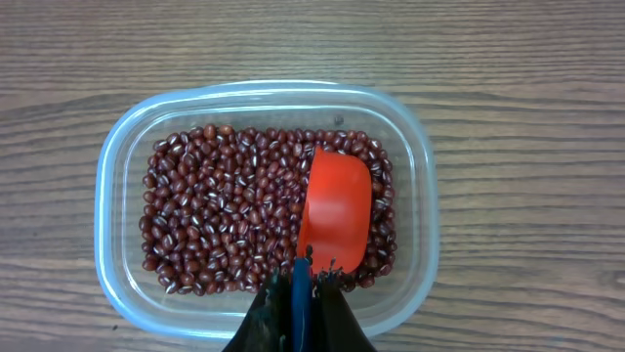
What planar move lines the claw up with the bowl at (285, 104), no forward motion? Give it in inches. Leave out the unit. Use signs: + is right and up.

-0.5, 1.5

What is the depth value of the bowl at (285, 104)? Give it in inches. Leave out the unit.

6.0

